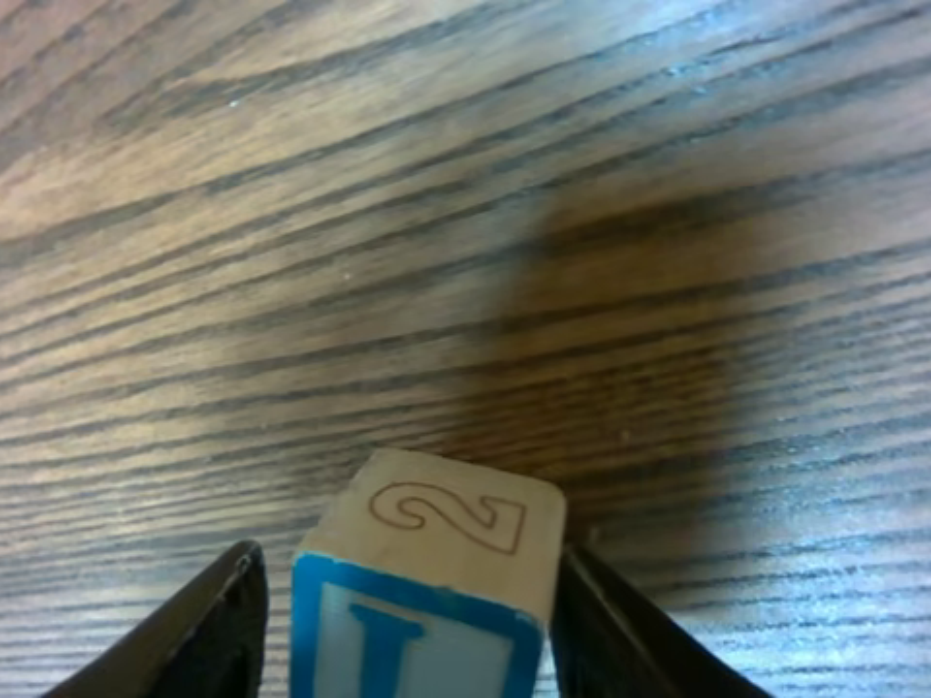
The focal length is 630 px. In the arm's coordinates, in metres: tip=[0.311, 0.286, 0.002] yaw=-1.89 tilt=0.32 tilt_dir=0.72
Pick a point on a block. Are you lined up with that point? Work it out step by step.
Block: pixel (431, 553)
Spot straight below the gripper: (404, 576)
Offset right in the picture ≈ 0.008 m
Offset up in the picture ≈ 0.016 m
Picture right, in the arm's axes = (cos(yaw), sin(yaw)) = (cos(-1.89), sin(-1.89)) = (-0.314, -0.949)
Picture up, in the arm's axes = (-sin(yaw), cos(yaw)) = (0.949, -0.314)
Move = offset right · picture right + offset up · picture up = 0.008 · (-0.314, -0.949) + 0.016 · (0.949, -0.314) = (0.013, -0.013) m
New position = tip + move = (0.311, 0.286) + (0.013, -0.013) = (0.324, 0.273) m
Length of the move = √(0.013² + (-0.013)²) = 0.018 m
Lined up (within 0.02 m)? 0.018 < 0.02, so yes
